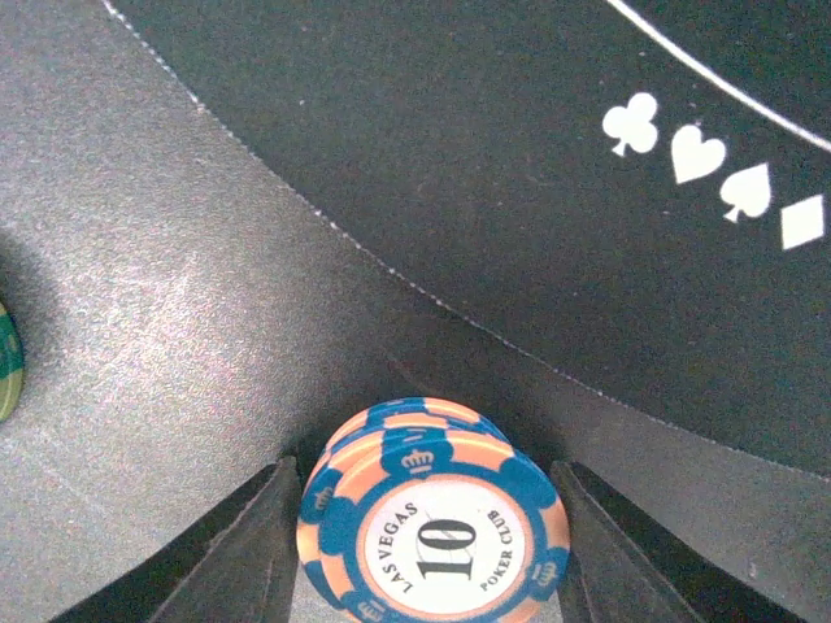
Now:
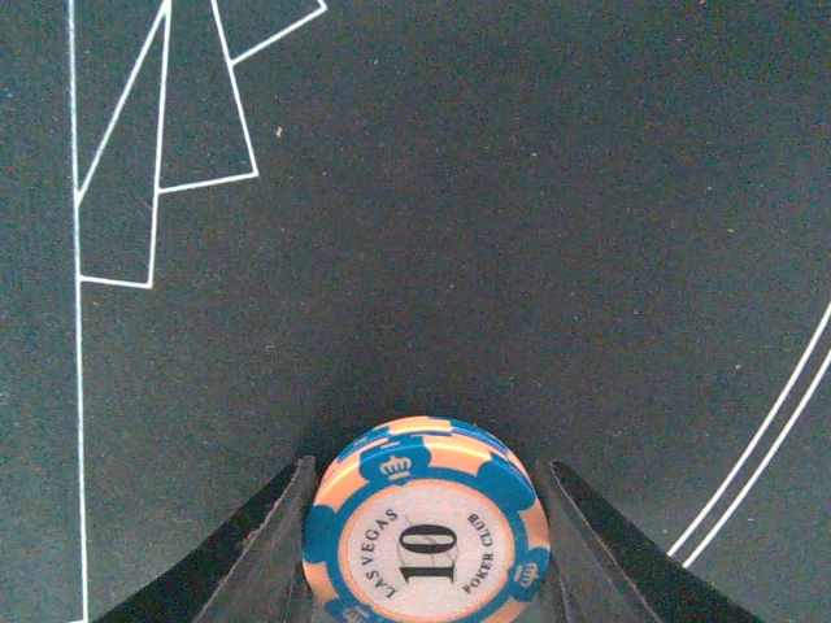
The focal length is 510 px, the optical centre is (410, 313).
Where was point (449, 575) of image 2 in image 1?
moved
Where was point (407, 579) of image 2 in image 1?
moved
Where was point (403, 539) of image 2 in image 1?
moved
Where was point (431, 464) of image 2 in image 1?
moved
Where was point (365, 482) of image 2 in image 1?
moved
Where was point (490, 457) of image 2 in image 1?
moved
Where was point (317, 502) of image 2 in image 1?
on the gripper
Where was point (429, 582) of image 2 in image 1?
moved
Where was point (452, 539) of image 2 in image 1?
moved
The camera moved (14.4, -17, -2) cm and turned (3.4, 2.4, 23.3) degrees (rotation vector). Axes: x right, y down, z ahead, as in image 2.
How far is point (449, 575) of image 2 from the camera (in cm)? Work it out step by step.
Match in image 1: it moved, so can't triangulate
Depth by eye ≈ 8.3 cm
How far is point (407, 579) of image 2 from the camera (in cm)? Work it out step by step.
Match in image 1: it moved, so can't triangulate
Depth by eye ≈ 8.3 cm
